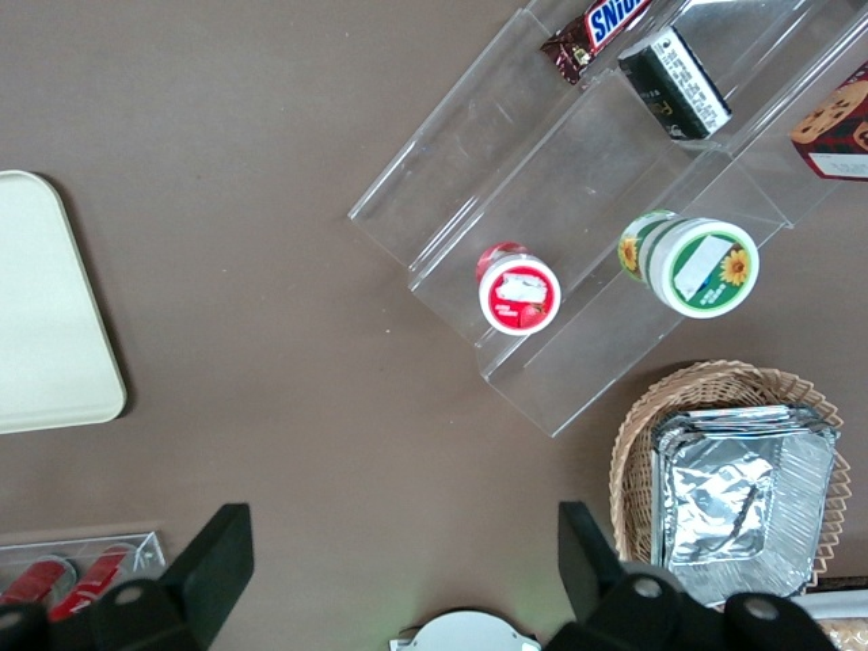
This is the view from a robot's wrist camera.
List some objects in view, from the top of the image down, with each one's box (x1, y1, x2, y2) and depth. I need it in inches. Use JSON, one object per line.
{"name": "clear acrylic display stand", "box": [350, 0, 868, 435], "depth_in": 19.2}
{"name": "Snickers bar", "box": [541, 0, 652, 84], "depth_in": 16.8}
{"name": "clear plastic bin", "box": [350, 9, 574, 266], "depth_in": 18.7}
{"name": "black box", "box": [618, 27, 731, 140], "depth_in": 13.4}
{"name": "red cookie box", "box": [789, 61, 868, 180], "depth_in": 12.1}
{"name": "white tray", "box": [0, 171, 126, 434], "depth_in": 21.9}
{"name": "white red lidded jar", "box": [476, 241, 561, 336], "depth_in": 14.0}
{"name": "wicker basket", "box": [610, 361, 852, 583], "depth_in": 20.3}
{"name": "clear plastic bin", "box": [0, 532, 167, 593], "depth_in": 24.3}
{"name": "red soda can", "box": [0, 555, 77, 606], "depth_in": 23.3}

